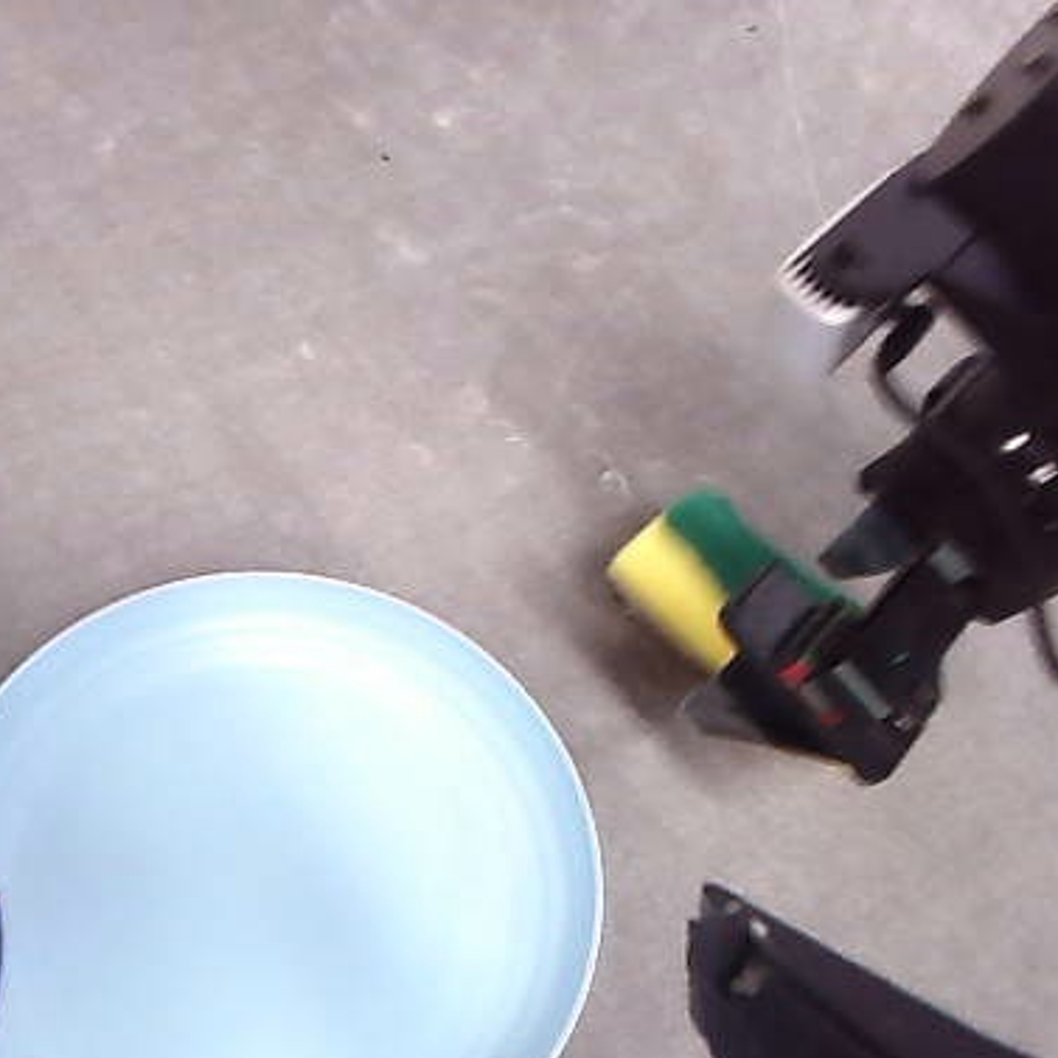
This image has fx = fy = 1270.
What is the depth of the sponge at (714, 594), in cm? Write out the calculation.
Actual span ≈ 4.6 cm
Edge pixels: (671, 641), (764, 540)
Apparent span = √((764 - 671)² + (641 - 540)²) = 137 px
Depth = focal length × actual span / apparent span = 1270 × 4.6 / 137 = 42.6 cm
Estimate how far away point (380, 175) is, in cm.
56.4
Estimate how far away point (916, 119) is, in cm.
62.5
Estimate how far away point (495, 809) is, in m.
0.404
